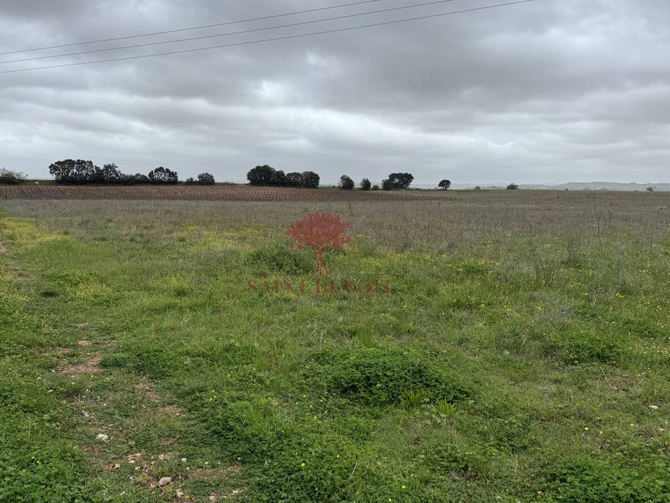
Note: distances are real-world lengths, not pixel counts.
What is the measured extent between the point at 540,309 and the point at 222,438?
5.94 m

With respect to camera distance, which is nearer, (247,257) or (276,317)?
(276,317)

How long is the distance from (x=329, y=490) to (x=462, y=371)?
9.42 ft

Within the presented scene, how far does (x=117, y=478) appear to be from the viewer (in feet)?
11.5

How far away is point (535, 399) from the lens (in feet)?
16.0

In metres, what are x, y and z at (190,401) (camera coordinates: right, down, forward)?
(-1.66, 1.72, 4.81)

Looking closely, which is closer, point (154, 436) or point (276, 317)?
point (154, 436)

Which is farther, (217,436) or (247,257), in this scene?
(247,257)

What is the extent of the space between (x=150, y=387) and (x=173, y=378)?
0.93 feet

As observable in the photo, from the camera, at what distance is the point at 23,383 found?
487 cm

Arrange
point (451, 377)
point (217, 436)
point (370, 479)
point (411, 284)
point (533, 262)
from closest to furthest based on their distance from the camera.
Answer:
point (370, 479) < point (217, 436) < point (451, 377) < point (411, 284) < point (533, 262)

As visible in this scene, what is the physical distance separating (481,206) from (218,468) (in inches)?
1542

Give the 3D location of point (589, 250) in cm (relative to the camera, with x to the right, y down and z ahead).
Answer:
(780, -4, 1344)

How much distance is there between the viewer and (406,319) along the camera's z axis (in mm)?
7625

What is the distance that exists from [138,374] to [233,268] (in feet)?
18.9

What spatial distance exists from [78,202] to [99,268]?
1465 inches

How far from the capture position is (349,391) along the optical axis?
4989 millimetres

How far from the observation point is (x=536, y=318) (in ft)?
24.0

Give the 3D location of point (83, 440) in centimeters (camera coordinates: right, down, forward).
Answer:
(-243, 183, 401)

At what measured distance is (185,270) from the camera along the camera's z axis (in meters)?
11.1

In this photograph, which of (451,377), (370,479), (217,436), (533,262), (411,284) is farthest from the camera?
(533,262)

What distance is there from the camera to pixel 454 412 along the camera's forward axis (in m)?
4.55

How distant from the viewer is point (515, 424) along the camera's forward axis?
434cm
